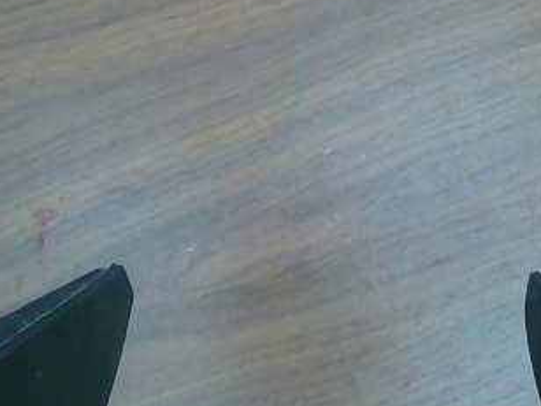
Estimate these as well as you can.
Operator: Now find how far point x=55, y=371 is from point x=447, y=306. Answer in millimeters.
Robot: Estimated: 212mm.
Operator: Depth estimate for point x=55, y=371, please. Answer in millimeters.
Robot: Depth: 118mm.
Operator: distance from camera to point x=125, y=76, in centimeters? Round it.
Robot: 31cm, roughly.
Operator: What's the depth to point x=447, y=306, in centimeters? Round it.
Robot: 30cm or so.
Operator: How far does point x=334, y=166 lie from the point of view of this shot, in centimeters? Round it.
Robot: It's roughly 30cm from the lens.
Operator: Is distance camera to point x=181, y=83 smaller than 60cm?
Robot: yes
